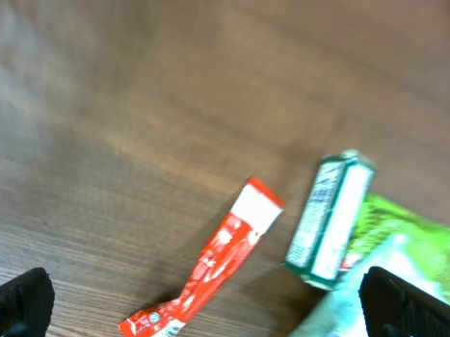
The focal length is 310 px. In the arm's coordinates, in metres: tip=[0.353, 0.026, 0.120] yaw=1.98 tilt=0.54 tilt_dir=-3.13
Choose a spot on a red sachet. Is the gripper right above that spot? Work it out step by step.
Red sachet: pixel (148, 328)
Where the gripper would land: (165, 227)
Error right in the picture ~ -0.011 m
Error up in the picture ~ -0.068 m
Picture right, in the arm's axes = (cos(yaw), sin(yaw)) = (cos(1.98), sin(1.98)) = (-0.398, 0.917)
Picture up, in the arm's axes = (-sin(yaw), cos(yaw)) = (-0.917, -0.398)
Move = error right * picture right + error up * picture up = -0.011 * (-0.398, 0.917) + (-0.068) * (-0.917, -0.398) = (0.067, 0.017) m
New position = tip + move = (0.353, 0.026) + (0.067, 0.017) = (0.420, 0.043) m
Length of the move = sqrt(0.067**2 + 0.017**2) = 0.069 m
Lined up (within 0.02 m)? 0.069 >= 0.02, so no
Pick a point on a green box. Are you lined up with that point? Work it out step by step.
Green box: pixel (318, 246)
Where the gripper would land: (165, 227)
Error right in the picture ~ 0.105 m
Error up in the picture ~ -0.012 m
Picture right, in the arm's axes = (cos(yaw), sin(yaw)) = (cos(1.98), sin(1.98)) = (-0.398, 0.917)
Picture up, in the arm's axes = (-sin(yaw), cos(yaw)) = (-0.917, -0.398)
Move = error right * picture right + error up * picture up = 0.105 * (-0.398, 0.917) + (-0.012) * (-0.917, -0.398) = (-0.031, 0.101) m
New position = tip + move = (0.353, 0.026) + (-0.031, 0.101) = (0.322, 0.127) m
Length of the move = sqrt((-0.031)**2 + 0.101**2) = 0.106 m
Lined up (within 0.02 m)? 0.106 >= 0.02, so no
